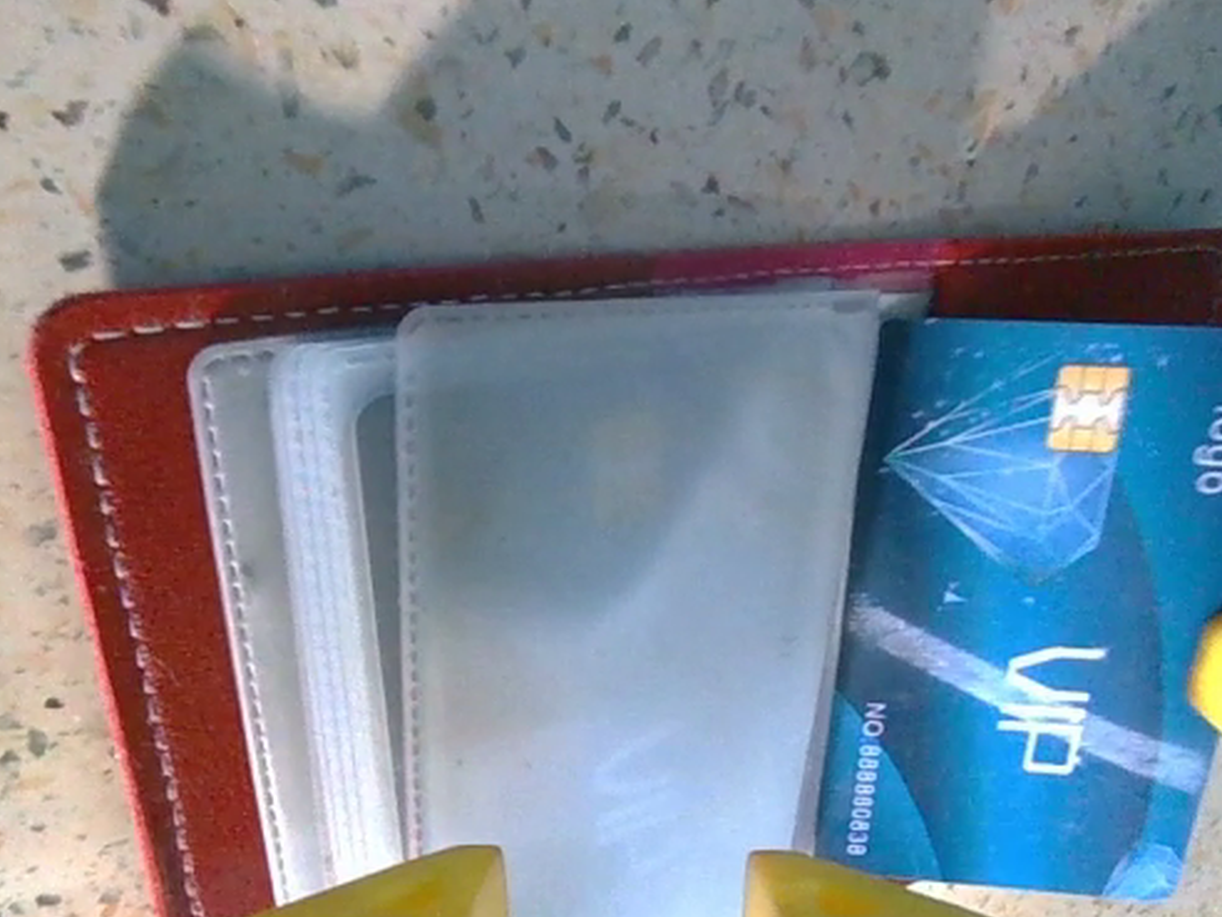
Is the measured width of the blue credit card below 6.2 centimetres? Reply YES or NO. YES
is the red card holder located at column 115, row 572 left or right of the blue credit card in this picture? left
